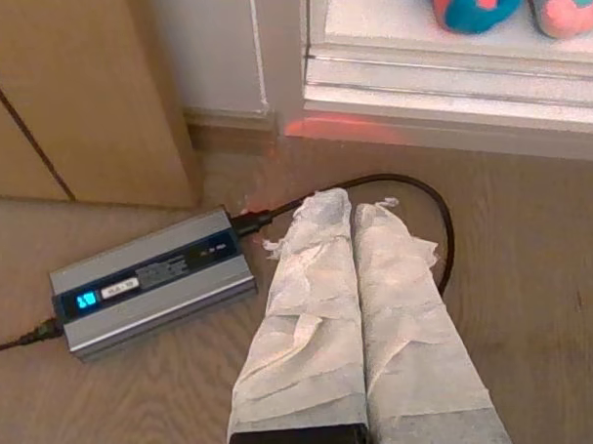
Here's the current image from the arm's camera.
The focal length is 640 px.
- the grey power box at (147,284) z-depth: 73 cm.
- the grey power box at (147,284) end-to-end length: 22 cm.
